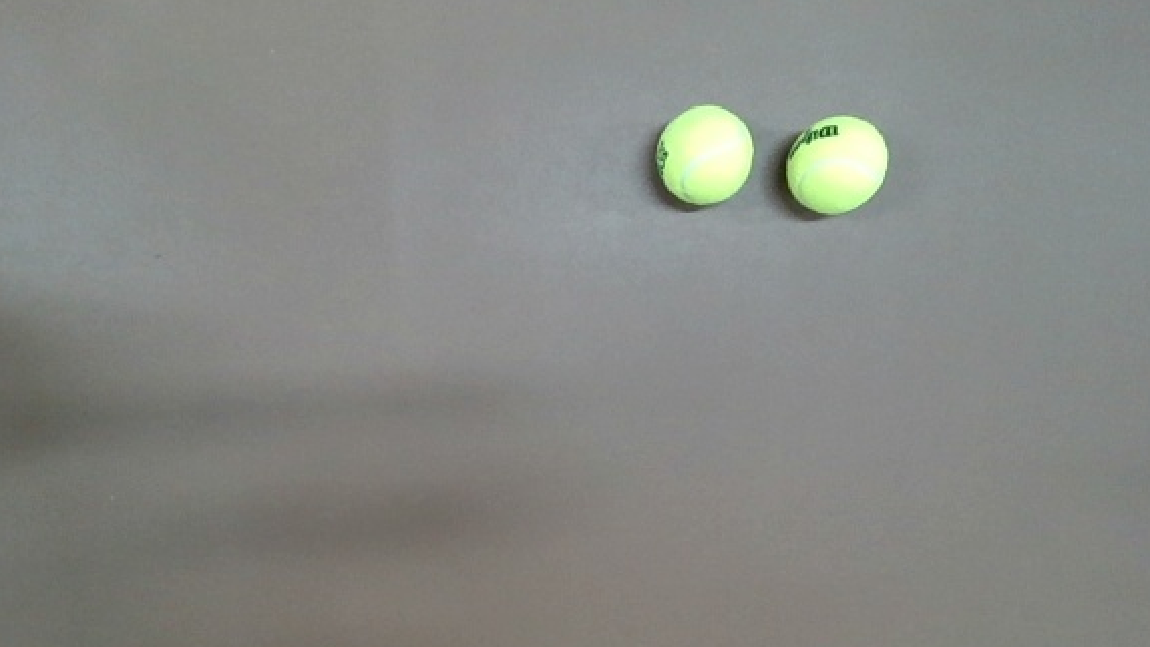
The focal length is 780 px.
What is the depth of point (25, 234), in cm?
60.6
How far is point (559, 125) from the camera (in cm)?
58.7
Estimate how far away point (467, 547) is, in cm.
64.9
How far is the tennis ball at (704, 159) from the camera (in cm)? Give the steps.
True span: about 6.7 cm
Opposite edges: (704, 105), (704, 203)
Span in pixels = 203 - 105 = 98 px
Depth = focal length * true span / span in pixels = 780 * 6.7 / 98 = 53.3 cm
